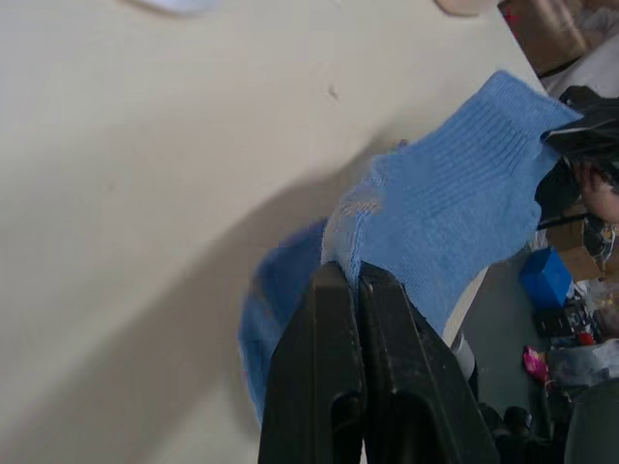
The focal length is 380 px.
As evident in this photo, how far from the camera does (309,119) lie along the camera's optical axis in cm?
20.9

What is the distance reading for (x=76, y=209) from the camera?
11.9 centimetres

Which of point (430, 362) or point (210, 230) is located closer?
point (430, 362)

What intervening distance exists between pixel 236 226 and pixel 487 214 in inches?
4.55

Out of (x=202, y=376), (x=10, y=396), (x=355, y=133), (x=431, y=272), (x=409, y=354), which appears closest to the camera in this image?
(x=409, y=354)

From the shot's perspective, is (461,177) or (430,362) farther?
(461,177)

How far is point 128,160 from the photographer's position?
135 millimetres

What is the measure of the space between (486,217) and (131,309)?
15.3 centimetres

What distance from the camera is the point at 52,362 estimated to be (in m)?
0.103

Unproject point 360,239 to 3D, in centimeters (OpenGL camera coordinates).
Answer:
(1.2, -0.2, -9.5)

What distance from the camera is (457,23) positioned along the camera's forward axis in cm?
45.3

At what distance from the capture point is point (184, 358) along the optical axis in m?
0.124

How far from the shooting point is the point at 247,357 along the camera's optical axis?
13.4 cm

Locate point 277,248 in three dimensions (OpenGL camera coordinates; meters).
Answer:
(-0.014, -0.008, -0.163)

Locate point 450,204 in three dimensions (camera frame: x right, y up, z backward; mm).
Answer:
(61, 12, -167)

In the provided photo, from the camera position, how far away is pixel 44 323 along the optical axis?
104 mm

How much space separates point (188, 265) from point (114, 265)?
24 mm

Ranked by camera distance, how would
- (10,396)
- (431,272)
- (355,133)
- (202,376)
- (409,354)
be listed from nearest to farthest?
1. (409,354)
2. (10,396)
3. (202,376)
4. (431,272)
5. (355,133)

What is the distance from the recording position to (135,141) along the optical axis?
0.459 ft

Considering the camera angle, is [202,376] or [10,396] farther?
[202,376]

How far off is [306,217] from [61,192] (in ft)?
0.325

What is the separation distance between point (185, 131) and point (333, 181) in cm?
8.1

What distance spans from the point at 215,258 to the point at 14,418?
0.072 metres
